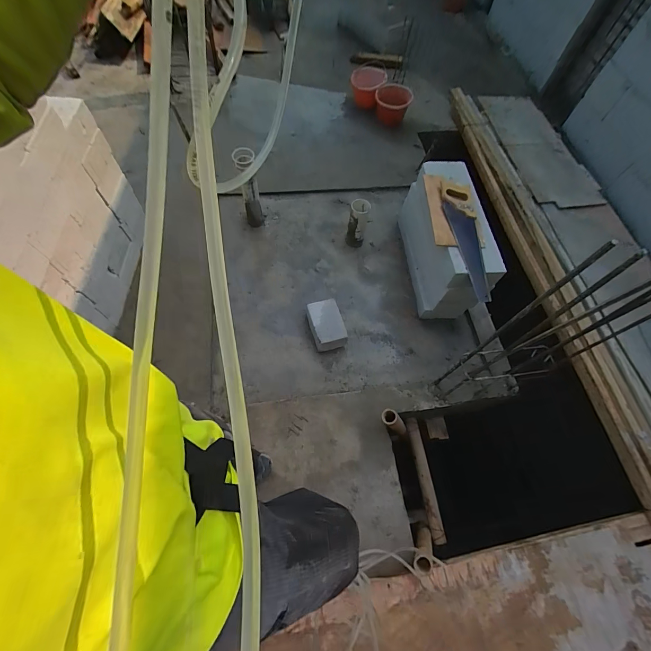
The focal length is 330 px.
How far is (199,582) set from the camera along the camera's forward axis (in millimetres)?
347

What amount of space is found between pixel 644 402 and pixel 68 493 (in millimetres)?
1889

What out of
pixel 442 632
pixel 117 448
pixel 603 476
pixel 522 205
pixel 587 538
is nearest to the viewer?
pixel 117 448

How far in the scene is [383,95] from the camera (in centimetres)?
200.3

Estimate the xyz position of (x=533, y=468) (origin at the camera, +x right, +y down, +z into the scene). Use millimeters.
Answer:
(1045, 717, 1641)

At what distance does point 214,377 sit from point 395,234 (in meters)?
1.16

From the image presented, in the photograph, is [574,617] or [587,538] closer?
[574,617]

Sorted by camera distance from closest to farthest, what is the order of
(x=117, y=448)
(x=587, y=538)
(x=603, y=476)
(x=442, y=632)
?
(x=117, y=448) < (x=442, y=632) < (x=587, y=538) < (x=603, y=476)

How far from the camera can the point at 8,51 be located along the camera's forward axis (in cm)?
24.7

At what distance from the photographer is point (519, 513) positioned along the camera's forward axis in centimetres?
163.4

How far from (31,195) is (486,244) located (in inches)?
58.27

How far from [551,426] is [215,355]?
65.47 inches

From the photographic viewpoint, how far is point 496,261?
124.1 centimetres

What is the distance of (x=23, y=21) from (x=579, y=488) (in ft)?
7.03

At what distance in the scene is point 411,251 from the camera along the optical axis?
1629 millimetres

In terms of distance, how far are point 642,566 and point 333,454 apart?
1120 mm

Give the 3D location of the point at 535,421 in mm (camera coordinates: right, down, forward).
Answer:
(1076, 491, 1678)

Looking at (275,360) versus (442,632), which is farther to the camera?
(275,360)

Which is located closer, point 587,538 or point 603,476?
point 587,538

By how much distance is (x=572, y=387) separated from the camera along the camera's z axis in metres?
1.57

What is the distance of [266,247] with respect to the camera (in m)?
1.78

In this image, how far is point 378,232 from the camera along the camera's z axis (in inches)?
69.74

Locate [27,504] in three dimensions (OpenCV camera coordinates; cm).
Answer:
(-15.1, 9.1, 16.5)
